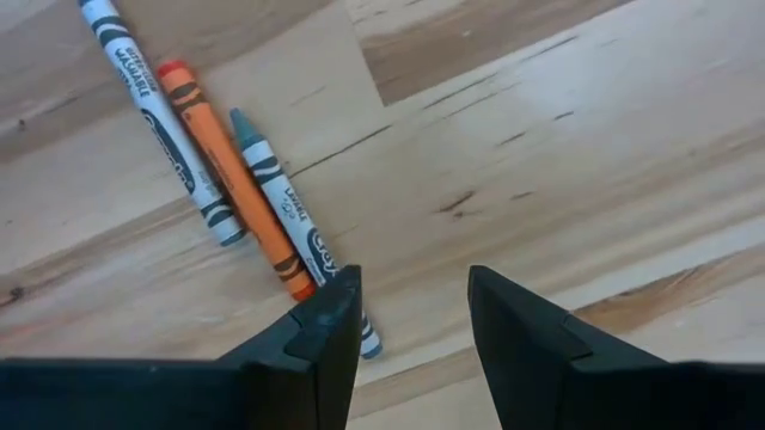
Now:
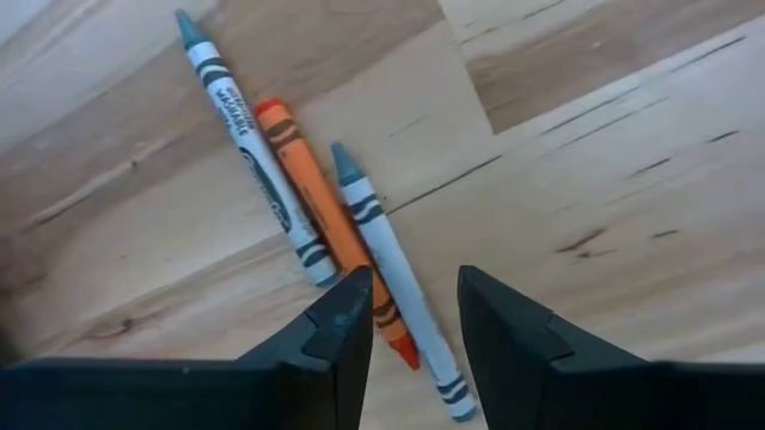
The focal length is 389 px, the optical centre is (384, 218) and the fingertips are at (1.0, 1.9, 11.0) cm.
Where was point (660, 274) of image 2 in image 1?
[519, 229]
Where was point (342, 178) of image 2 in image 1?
[241, 141]
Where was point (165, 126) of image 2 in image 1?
[58, 83]
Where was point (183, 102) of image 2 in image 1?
[78, 60]
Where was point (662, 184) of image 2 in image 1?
[520, 154]
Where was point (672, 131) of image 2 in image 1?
[526, 110]
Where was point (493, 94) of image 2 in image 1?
[382, 70]
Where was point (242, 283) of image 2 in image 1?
[145, 246]
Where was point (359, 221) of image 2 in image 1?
[261, 182]
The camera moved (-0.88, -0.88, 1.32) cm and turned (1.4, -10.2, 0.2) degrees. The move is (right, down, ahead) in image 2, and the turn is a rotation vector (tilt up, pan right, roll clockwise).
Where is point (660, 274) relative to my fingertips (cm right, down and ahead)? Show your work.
In image 1: (519, 229)
Lens distortion: small
With the camera's turn undone = (519, 229) rotated by (-1.4, 10.2, -0.2) degrees = (603, 239)
Disparity in x = 603 − 660 = -57 px
Pixels from centre = 603 − 384 = 219 px
Depth = (focal length × move right − pixels from centre × move ahead) / disparity = (389 × (-0.88) − 219 × 1.32) / (-57) = (-342.32 − 289.08) / (-57) = -631.4 / (-57) = 11.1 cm
Right of the camera = (x − centre x) × depth / focal length = (660 − 384) × 11.1 / 389 = 7.9 cm
Down from the camera = (y − centre y) × depth / focal length = (274 − 218) × 11.1 / 389 = 1.6 cm
From the fingertips = (right, down, depth) − fingertips = (7.9, 1.6, 11.1) − (1.0, 1.9, 11.0) = (6.9, -0.3, 0.1) cm
Is that point where the fingertips would close? no
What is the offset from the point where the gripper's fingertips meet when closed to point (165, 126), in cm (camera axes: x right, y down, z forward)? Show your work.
In image 1: (58, 83)
Lens distortion: small
With the camera's turn undone = (58, 83) rotated by (-1.4, 10.2, -0.2) degrees = (163, 109)
Disparity in y = 109 − 126 = -17 px
Pixels from centre = 109 − 218 = -109 px
Depth = (focal length × move down − pixels from centre × move ahead) / disparity = (389 × (-0.88) − (-109) × 1.32) / (-17) = (-342.32 − (-143.88)) / (-17) = -198.44 / (-17) = 11.7 cm
Right of the camera = (x − centre x) × depth / focal length = (165 − 384) × 11.7 / 389 = -6.6 cm
Down from the camera = (y − centre y) × depth / focal length = (126 − 218) × 11.7 / 389 = -2.8 cm
From the fingertips = (right, down, depth) − fingertips = (-6.6, -2.8, 11.7) − (1.0, 1.9, 11.0) = (-7.6, -4.7, 0.7) cm
Is that point where the fingertips would close? no
